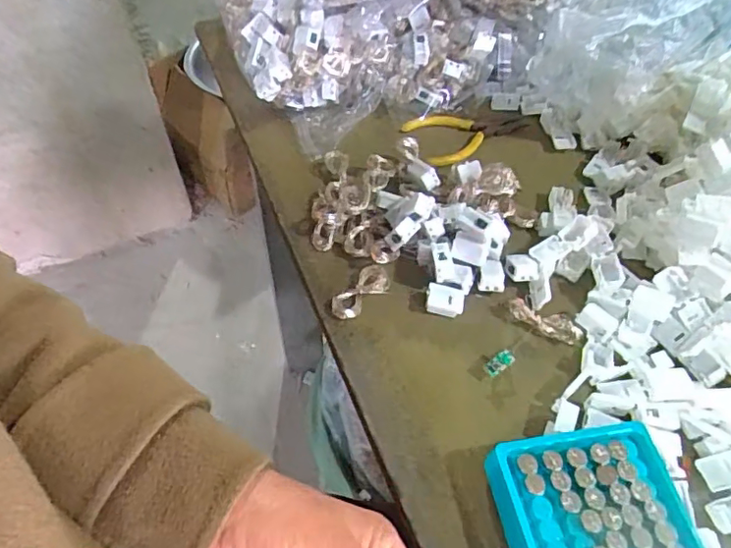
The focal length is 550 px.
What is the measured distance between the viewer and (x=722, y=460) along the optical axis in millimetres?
330

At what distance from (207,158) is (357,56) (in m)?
0.855

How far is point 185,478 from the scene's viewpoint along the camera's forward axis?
0.241m

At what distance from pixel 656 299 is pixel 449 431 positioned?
173mm

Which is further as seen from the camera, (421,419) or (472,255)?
(472,255)

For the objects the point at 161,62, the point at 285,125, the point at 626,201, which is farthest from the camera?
the point at 161,62

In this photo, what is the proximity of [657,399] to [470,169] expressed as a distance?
21.3 cm

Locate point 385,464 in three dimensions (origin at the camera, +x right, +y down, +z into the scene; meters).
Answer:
(0.013, 0.118, 0.341)

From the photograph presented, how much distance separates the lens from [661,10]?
41.5 cm

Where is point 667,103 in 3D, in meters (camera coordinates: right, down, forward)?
(0.264, -0.149, 0.480)

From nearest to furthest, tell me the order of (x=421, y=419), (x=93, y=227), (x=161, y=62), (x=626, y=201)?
(x=421, y=419) → (x=626, y=201) → (x=93, y=227) → (x=161, y=62)

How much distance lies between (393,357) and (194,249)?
107.5 centimetres

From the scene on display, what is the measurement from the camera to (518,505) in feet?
1.007

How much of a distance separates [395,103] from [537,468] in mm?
352

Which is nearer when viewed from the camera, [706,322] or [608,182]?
[706,322]

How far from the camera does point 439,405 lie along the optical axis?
1.195ft

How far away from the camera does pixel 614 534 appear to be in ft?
0.943

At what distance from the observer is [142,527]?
0.240 meters

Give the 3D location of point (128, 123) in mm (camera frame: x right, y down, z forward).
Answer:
(-468, -298, 1083)

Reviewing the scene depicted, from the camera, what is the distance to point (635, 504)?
29.8 cm

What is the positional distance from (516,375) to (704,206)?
6.90 inches

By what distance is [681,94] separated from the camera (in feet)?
1.565

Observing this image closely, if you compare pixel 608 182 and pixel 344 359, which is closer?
pixel 344 359
